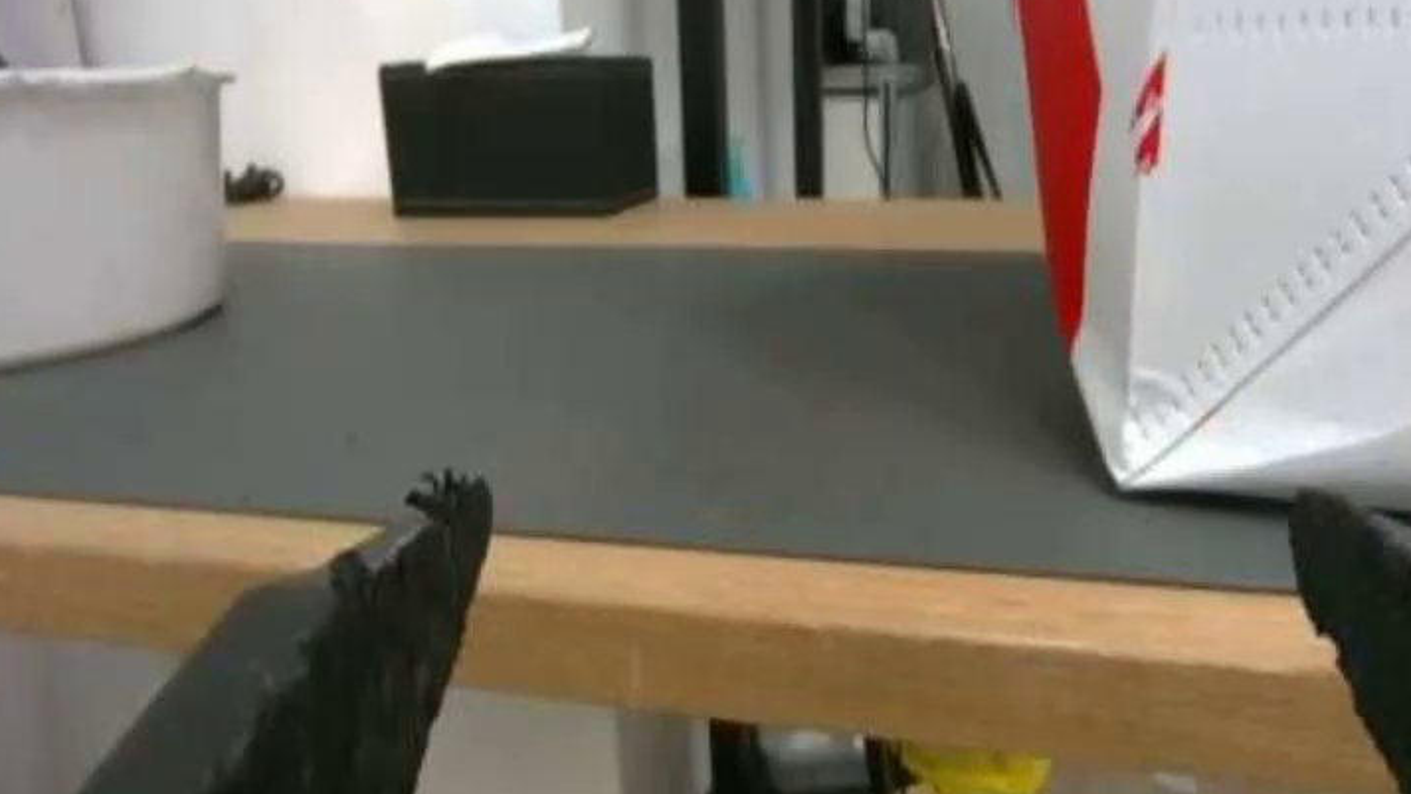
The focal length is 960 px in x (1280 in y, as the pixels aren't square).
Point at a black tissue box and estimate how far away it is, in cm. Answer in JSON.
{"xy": [499, 137], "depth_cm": 78.1}
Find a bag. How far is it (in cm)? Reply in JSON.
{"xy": [1398, 72], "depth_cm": 21.8}
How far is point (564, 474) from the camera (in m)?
0.291
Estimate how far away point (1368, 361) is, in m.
0.228
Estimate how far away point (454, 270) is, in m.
0.571
